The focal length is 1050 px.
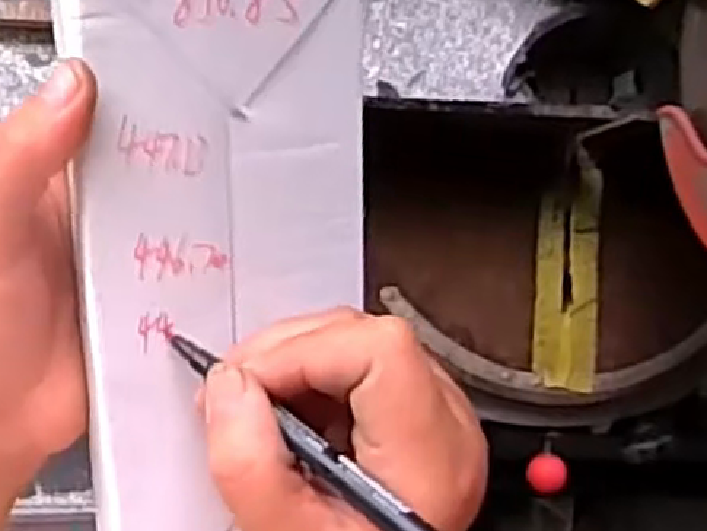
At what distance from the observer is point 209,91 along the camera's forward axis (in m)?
0.31

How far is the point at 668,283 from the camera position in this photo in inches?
33.26

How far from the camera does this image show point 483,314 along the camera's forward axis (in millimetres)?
813

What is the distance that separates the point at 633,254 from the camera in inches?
33.14

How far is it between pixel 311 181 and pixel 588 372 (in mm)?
543

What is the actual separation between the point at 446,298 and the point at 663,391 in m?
0.20

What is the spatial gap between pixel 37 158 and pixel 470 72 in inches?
21.01

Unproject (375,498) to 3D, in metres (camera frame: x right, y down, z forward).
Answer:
(0.006, 0.063, 0.281)

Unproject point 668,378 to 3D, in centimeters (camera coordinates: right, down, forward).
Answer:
(24.6, 9.1, 86.1)

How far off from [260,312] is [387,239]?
0.45m

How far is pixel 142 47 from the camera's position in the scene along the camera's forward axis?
0.978 feet

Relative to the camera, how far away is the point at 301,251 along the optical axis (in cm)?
34.1

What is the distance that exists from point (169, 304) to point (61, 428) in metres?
0.06

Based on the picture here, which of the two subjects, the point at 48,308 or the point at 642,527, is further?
the point at 642,527

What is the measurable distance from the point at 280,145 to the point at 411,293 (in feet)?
1.55

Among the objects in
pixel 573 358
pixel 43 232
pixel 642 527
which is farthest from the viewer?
pixel 642 527

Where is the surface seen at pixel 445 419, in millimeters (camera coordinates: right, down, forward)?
(25, 42, 289)

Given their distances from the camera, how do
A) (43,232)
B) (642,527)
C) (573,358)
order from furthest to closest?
(642,527), (573,358), (43,232)

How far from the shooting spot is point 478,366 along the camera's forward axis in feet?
2.66

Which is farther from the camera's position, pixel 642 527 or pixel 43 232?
pixel 642 527

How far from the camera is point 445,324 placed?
802mm

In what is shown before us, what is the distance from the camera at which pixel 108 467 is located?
325mm
